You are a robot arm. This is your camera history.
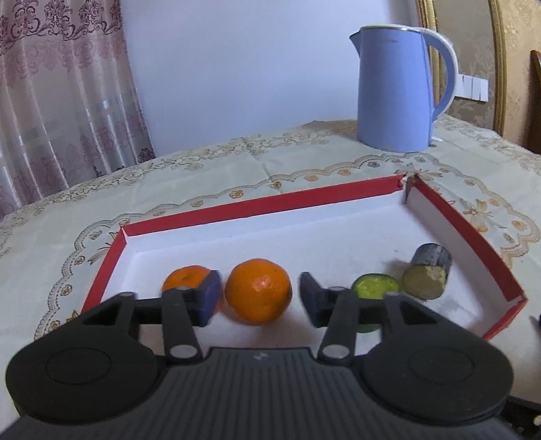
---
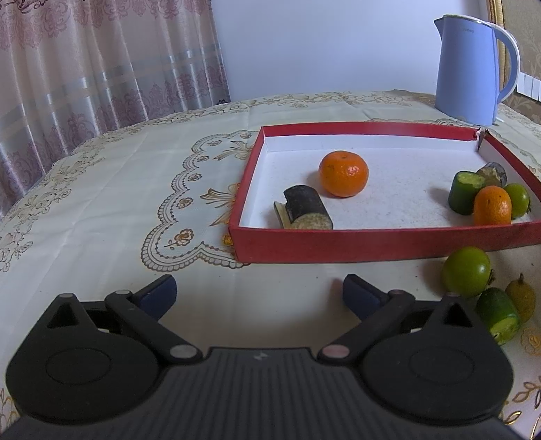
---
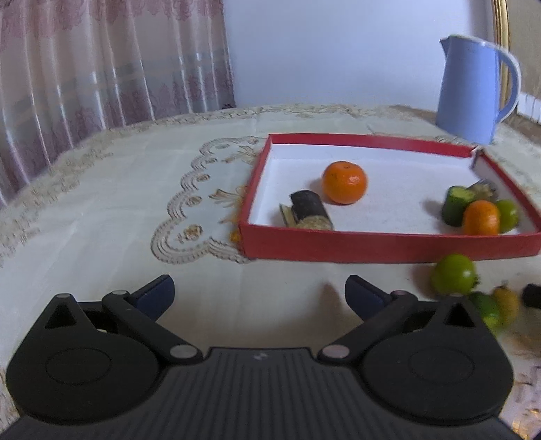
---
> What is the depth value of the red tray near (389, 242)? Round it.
17 cm
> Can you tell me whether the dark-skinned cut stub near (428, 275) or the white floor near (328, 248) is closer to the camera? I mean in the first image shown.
the dark-skinned cut stub
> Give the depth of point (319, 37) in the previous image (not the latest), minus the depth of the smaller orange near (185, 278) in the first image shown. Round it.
73 cm
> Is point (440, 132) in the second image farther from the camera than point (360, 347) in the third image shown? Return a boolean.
true
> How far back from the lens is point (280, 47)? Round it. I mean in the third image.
99 cm
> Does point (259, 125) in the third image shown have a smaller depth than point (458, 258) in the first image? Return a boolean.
false
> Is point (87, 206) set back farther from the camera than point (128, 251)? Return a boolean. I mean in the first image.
true
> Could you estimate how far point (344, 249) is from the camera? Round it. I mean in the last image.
18 cm
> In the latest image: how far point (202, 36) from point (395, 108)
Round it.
94 cm
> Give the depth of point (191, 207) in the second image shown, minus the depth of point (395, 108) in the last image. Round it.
-33 cm
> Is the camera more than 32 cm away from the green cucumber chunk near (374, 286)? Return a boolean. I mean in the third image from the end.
false
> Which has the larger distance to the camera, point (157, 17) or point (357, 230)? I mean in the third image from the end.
point (157, 17)
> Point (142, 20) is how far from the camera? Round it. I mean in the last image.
63 cm
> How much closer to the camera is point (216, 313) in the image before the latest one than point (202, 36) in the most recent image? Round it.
81 cm
